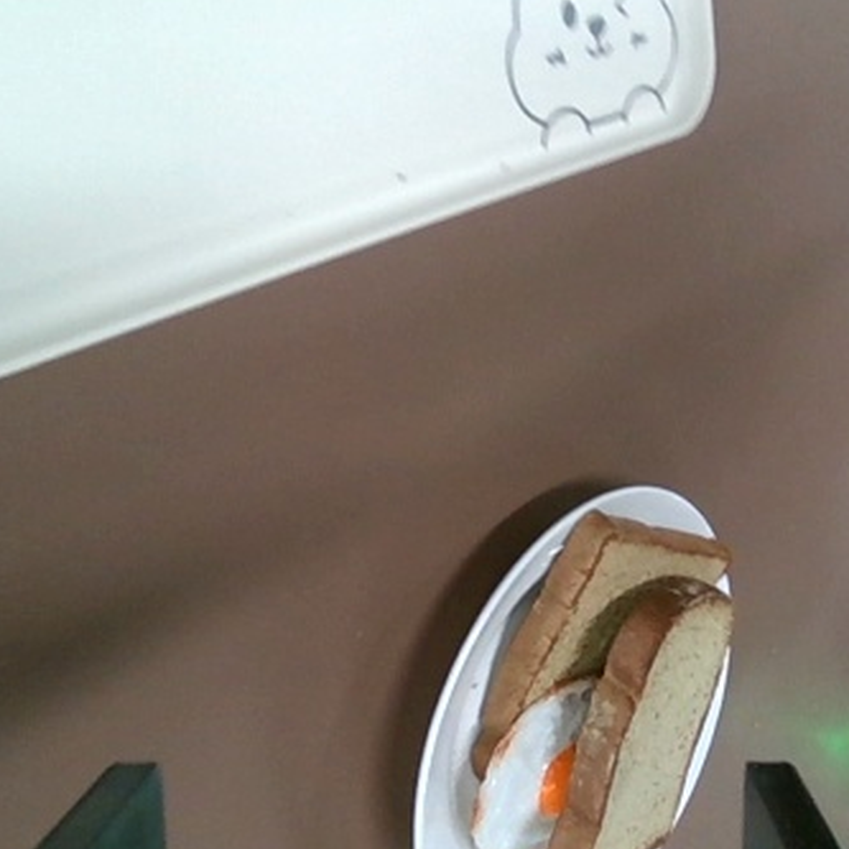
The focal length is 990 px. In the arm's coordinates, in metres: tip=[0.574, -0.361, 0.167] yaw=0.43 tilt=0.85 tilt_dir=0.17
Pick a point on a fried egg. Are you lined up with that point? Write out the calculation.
Fried egg: pixel (518, 801)
Where the gripper would land if it went straight down: (18, 525)
Error right in the picture ≈ 0.169 m
Error up in the picture ≈ -0.173 m
Picture right, in the arm's axes = (cos(yaw), sin(yaw)) = (cos(0.43), sin(0.43)) = (0.909, 0.417)
Picture up, in the arm's axes = (-sin(yaw), cos(yaw)) = (-0.417, 0.909)
Move = error right × picture right + error up × picture up = 0.169 × (0.909, 0.417) + (-0.173) × (-0.417, 0.909) = (0.226, -0.087) m
New position = tip + move = (0.574, -0.361) + (0.226, -0.087) = (0.800, -0.448) m
Distance to move = √(0.226² + (-0.087)²) = 0.242 m
Lined up (within 0.02 m)? 0.242 ≥ 0.02, so no
